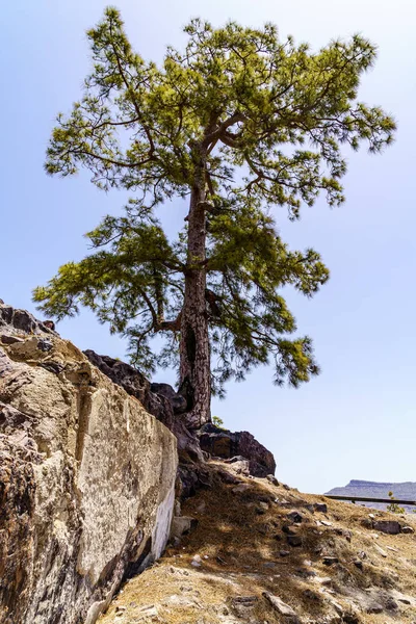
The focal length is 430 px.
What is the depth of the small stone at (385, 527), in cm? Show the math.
Edges: (372, 526), (401, 528)
Physical size ≈ 39.2 cm
Size in pixels = √((401 − 372)² + (528 − 526)²) = 29 px
Depth = focal length × physical size / size in pixels = 430 × 39.2 / 29 = 581.2 cm
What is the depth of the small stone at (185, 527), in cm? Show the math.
Edges: (171, 525), (195, 525)
Physical size ≈ 24.1 cm
Size in pixels = 195 − 171 = 24 px
Depth = focal length × physical size / size in pixels = 430 × 24.1 / 24 = 431.8 cm
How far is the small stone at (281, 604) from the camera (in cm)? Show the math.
Edges: (263, 591), (294, 617)
Physical size ≈ 26.4 cm
Size in pixels = √((294 − 263)² + (617 − 591)²) = 40 px
Depth = focal length × physical size / size in pixels = 430 × 26.4 / 40 = 283.8 cm
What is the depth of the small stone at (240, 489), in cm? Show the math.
Edges: (232, 493), (249, 484)
Physical size ≈ 24.3 cm
Size in pixels = √((249 − 232)² + (493 − 484)²) = 19 px
Depth = focal length × physical size / size in pixels = 430 × 24.3 / 19 = 549.9 cm
